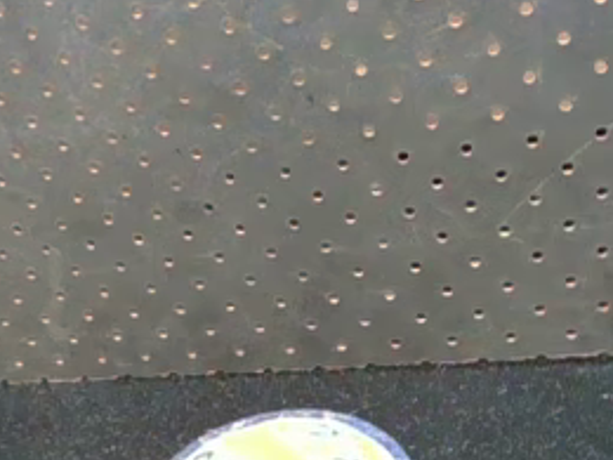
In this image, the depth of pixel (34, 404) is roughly 40 centimetres.
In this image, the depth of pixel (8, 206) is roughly 38 centimetres.
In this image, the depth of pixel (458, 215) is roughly 34 centimetres.
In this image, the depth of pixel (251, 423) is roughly 27 centimetres.
